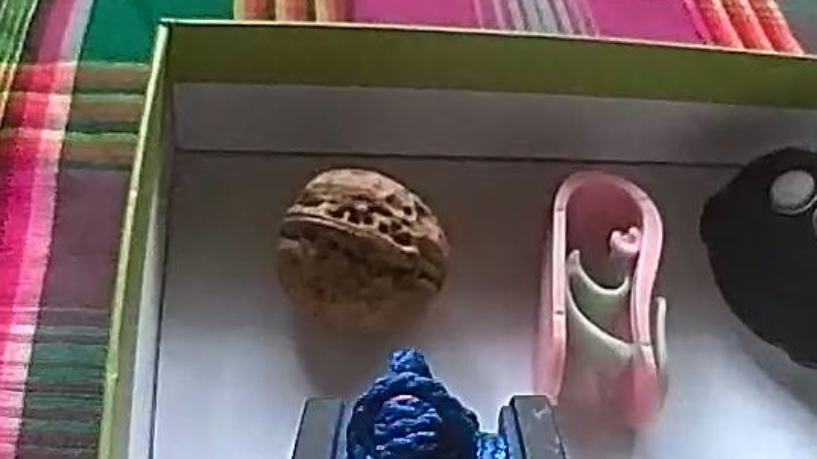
1. Does nudging the pink clip on its left side, as the camera sees it, move it farther or closer, relative to the walnut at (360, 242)?
farther
2. If a robot misplaced the walnut onto the pink clip's location, which direction in the image fixes it, right or left?
left
